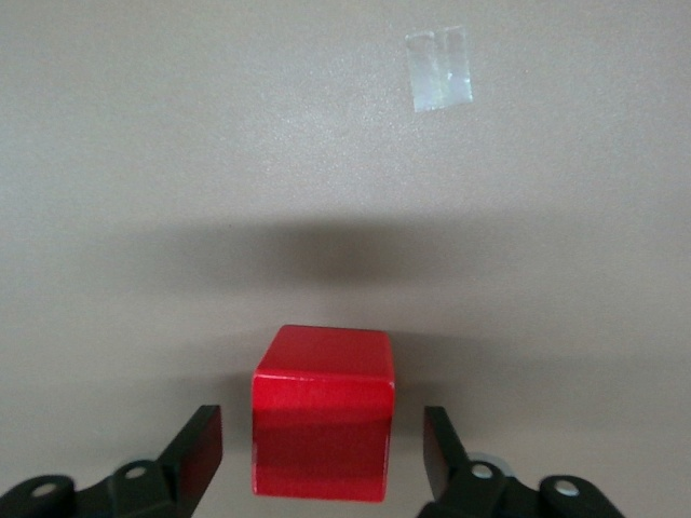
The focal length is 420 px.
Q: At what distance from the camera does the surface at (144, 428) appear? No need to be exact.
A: 20 centimeters
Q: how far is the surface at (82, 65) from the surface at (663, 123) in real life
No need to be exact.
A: 24 centimeters
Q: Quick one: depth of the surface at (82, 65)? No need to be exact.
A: 17 centimeters
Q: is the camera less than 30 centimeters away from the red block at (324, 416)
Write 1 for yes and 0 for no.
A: 1
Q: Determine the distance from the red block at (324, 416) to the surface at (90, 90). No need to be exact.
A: 16 centimeters
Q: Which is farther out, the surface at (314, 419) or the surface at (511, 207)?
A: The surface at (511, 207)
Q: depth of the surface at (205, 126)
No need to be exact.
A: 17 centimeters
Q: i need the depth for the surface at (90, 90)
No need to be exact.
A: 17 centimeters
